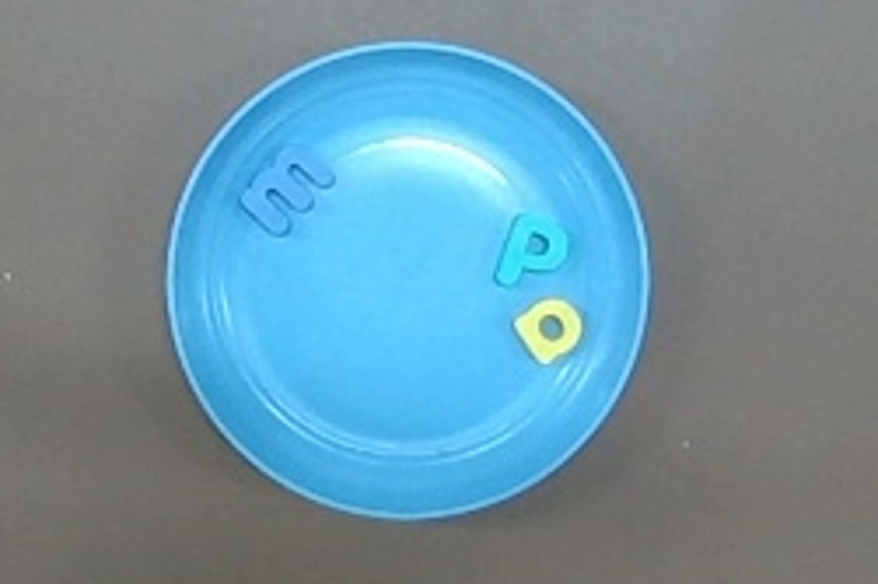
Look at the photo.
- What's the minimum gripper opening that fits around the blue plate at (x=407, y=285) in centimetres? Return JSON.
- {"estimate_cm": 19.7}
